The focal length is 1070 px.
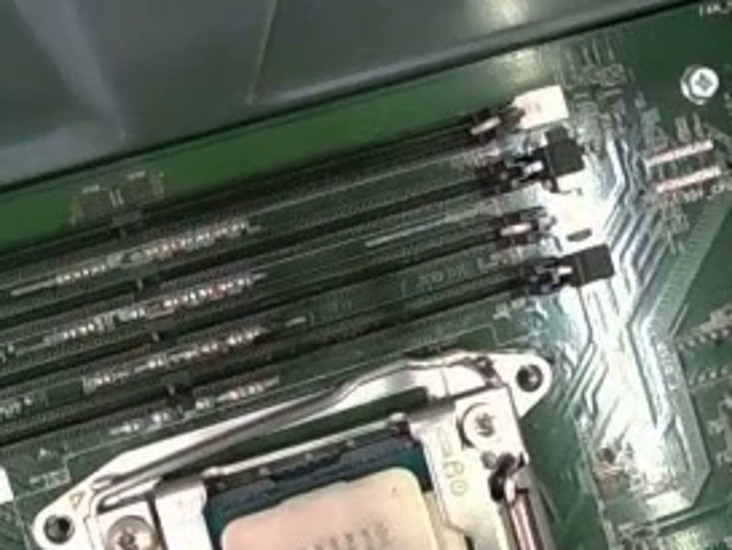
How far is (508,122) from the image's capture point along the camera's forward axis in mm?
198

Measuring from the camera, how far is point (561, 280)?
0.204 meters

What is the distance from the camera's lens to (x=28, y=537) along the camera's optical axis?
19.6cm

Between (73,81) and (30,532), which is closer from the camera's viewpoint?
(73,81)

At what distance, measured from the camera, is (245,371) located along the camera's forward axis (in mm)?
200

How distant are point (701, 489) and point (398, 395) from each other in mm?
67

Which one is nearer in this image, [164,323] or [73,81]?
[73,81]

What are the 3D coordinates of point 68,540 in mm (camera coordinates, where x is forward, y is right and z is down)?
(196, -55, 49)

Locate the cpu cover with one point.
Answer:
(532,548)

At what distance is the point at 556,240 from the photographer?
0.673ft

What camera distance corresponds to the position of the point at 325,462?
20.1 cm

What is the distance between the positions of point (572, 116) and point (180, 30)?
0.356 ft

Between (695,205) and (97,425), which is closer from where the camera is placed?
(97,425)

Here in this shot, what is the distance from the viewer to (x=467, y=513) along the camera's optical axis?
202 millimetres

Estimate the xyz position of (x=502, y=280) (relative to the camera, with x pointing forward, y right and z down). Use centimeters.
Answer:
(20.8, 2.7, 0.1)

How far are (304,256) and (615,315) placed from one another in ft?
0.210

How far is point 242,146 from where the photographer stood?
202mm

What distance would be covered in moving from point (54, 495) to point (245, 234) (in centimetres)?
6.0
